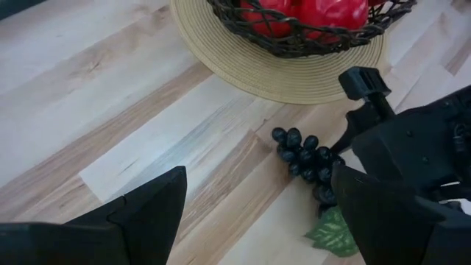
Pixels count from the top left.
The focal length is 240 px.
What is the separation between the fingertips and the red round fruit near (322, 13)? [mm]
243 millimeters

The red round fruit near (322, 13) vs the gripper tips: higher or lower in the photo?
higher

